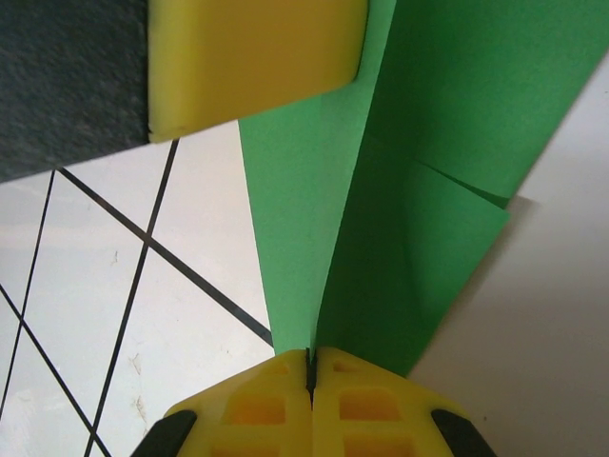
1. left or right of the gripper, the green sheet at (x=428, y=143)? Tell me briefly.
The green sheet at (x=428, y=143) lies to the gripper's right.
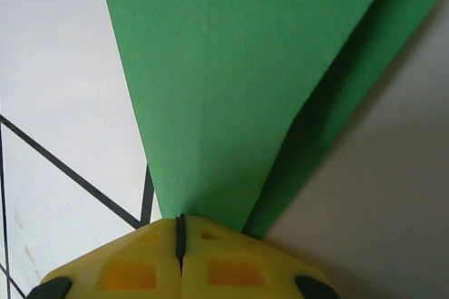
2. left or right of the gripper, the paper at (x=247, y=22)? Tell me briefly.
The paper at (x=247, y=22) lies to the gripper's right.
